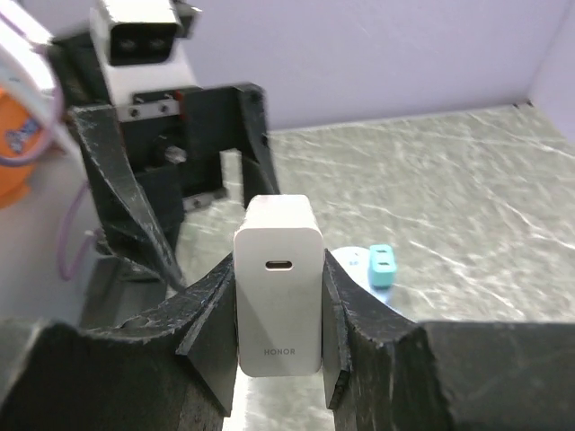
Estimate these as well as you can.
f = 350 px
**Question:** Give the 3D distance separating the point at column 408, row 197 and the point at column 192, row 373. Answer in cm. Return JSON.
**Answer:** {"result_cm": 56.4}

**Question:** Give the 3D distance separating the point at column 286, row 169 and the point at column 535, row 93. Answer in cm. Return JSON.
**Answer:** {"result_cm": 55.3}

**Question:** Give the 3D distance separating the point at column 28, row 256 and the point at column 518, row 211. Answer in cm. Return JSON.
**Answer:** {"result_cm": 80.2}

